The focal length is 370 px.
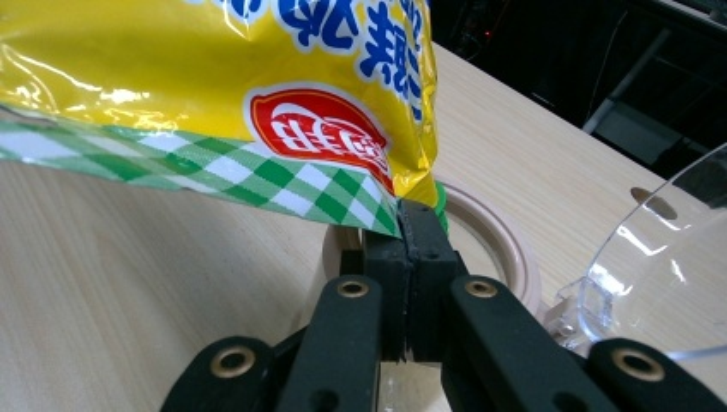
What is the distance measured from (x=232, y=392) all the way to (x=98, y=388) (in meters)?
0.146

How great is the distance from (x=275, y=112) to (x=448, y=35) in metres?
1.777

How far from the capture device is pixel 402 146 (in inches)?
4.63

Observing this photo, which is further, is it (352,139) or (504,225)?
(504,225)

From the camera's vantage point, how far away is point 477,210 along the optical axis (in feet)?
0.514

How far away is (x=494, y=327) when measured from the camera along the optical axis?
63 millimetres

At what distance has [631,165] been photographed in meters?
0.464

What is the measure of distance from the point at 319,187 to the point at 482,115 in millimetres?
406

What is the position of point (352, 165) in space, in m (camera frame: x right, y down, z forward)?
(-0.003, -0.010, 0.095)

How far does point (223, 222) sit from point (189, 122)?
159 mm

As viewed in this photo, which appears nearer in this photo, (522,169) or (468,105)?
(522,169)

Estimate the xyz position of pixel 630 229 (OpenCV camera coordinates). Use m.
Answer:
(0.083, 0.007, 0.115)

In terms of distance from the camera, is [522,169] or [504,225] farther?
[522,169]

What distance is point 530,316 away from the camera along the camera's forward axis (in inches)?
2.56

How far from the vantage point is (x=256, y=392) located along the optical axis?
5.3cm

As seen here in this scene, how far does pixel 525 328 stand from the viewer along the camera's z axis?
6.2cm

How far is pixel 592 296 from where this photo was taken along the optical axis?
0.364 ft
